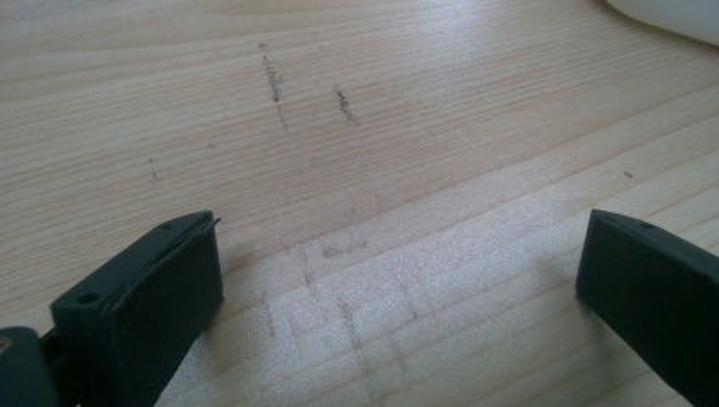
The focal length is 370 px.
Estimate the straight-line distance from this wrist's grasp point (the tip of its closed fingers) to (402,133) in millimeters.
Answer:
32

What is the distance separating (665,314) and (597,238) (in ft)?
0.062

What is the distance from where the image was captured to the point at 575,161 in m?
0.115

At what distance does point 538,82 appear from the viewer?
0.426ft

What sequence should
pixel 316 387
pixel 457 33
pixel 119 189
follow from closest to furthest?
pixel 316 387
pixel 119 189
pixel 457 33

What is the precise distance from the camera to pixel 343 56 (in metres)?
0.136

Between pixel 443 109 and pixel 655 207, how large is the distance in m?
0.070

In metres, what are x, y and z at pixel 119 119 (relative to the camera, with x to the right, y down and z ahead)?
(-0.082, -0.028, 0.124)

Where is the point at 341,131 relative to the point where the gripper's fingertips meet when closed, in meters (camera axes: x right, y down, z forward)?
(-0.016, -0.031, 0.008)

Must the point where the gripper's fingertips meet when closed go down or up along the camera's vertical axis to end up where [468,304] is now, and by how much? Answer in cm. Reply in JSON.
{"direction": "down", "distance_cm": 1.9}

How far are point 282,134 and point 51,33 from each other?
0.106m

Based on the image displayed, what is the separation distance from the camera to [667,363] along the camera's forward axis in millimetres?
65

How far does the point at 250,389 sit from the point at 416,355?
0.135 feet

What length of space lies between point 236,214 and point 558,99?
4.47 inches

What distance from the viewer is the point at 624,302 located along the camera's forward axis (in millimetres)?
72

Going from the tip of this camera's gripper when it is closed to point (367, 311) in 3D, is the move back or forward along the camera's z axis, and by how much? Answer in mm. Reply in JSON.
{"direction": "back", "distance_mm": 17}

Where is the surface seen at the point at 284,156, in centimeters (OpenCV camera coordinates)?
(-2.4, -1.5, 11.7)

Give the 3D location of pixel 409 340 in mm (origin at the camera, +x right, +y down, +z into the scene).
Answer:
(12, 35, 93)

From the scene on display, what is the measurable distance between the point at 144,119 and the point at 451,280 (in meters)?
0.112

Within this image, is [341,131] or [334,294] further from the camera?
[341,131]

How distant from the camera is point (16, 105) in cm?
12.6

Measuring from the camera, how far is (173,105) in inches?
4.96

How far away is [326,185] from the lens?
0.369 ft

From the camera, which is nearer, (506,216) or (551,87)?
(506,216)

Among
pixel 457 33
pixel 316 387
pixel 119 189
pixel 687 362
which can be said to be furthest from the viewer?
pixel 457 33

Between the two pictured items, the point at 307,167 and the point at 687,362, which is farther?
the point at 307,167

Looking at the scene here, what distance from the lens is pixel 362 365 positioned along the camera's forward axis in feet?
0.297
